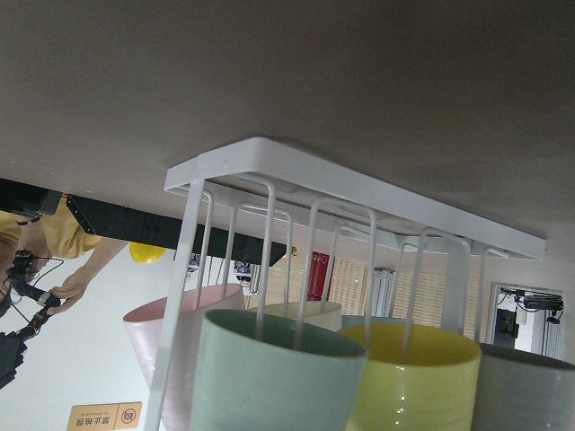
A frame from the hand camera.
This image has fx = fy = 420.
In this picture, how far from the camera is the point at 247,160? 0.170 metres
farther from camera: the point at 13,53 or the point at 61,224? the point at 61,224
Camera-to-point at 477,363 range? 0.201 metres
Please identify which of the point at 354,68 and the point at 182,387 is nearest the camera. the point at 354,68
